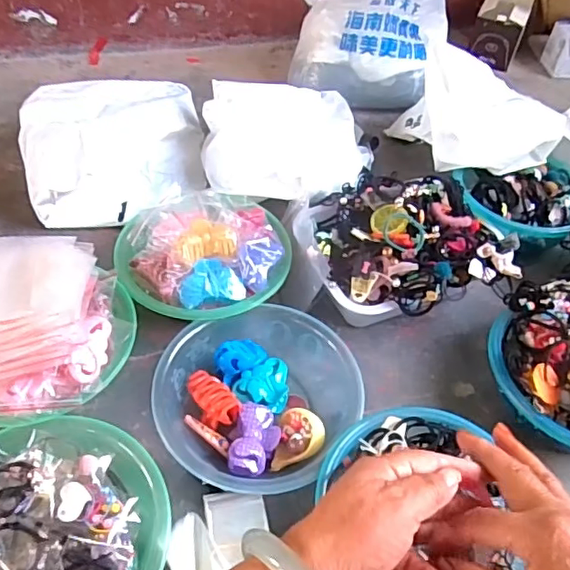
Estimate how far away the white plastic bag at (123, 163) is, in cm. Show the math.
Endpoints: (17, 139), (203, 139)
Real size: about 30.6 cm
Size in pixels = 203 - 17 = 186 px
Focal length: about 560 px
Distance from the camera = focal length * real size / size in pixels = 560 * 30.6 / 186 = 92.1 cm
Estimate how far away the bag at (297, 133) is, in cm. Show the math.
Endpoints: (200, 157), (373, 157)
Real size: about 28.7 cm
Size in pixels = 373 - 200 = 173 px
Distance from the camera = focal length * real size / size in pixels = 560 * 28.7 / 173 = 92.9 cm
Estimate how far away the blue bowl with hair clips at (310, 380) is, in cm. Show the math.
Endpoints: (150, 399), (365, 399)
Real size: about 26.1 cm
Size in pixels = 365 - 150 = 215 px
Distance from the camera = focal length * real size / size in pixels = 560 * 26.1 / 215 = 68.0 cm
